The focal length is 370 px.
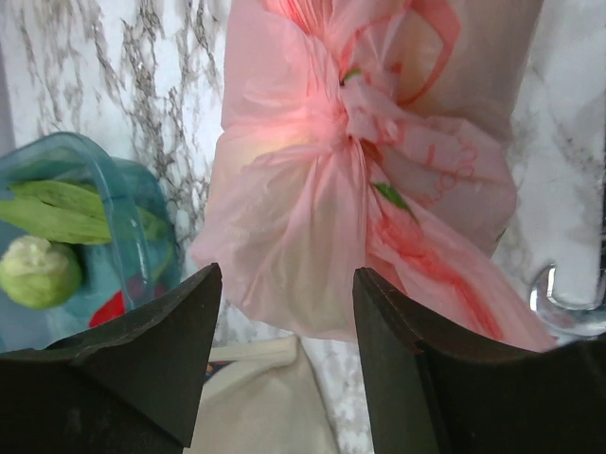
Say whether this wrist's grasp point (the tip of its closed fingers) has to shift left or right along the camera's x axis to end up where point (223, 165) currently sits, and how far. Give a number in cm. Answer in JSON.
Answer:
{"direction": "left", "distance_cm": 3.8}

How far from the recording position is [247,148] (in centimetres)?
18.6

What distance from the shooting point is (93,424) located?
0.061 meters

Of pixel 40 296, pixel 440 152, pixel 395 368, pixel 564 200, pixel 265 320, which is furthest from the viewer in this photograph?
pixel 40 296

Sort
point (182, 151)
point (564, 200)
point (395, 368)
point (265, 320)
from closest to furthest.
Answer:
point (395, 368) → point (265, 320) → point (564, 200) → point (182, 151)

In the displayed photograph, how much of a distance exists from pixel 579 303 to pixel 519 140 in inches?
4.30

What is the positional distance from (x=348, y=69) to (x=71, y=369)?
0.420 ft

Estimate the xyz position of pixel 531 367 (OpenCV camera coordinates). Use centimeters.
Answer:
(2.5, 1.5, 4.0)

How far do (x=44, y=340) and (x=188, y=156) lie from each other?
1.411 ft

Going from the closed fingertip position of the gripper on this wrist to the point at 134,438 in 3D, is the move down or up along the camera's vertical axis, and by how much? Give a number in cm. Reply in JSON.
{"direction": "down", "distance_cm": 2.3}

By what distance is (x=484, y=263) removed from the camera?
0.519 feet

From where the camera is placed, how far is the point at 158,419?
3.29 inches

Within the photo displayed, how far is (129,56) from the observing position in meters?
0.402

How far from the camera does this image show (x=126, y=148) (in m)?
0.429

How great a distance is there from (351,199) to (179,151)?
287 millimetres

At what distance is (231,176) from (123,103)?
1.001 ft

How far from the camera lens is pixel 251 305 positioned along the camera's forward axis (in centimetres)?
16.8

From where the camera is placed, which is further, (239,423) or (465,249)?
(239,423)

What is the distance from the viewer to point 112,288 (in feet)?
1.596

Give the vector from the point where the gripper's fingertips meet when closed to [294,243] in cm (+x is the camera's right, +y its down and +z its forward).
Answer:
(0.1, -1.4, 0.8)

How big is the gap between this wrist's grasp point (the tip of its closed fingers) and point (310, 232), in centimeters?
2.1

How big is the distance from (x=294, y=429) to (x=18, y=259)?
1.278ft

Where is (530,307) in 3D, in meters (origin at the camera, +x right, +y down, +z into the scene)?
(0.149, 0.051, 0.244)

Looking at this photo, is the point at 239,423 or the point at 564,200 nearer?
the point at 564,200

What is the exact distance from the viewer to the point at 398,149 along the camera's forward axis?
0.148 meters

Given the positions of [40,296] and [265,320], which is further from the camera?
[40,296]

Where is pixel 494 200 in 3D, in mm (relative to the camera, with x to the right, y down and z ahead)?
(83, -14, 163)
